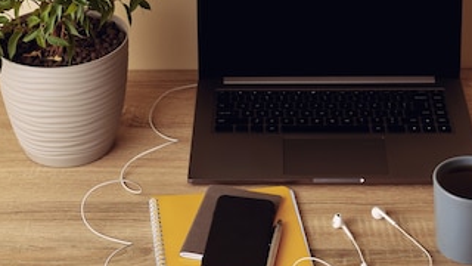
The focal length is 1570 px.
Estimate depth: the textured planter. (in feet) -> about 6.0 feet
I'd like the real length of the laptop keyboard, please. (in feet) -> about 0.9 feet
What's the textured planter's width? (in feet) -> about 0.5 feet
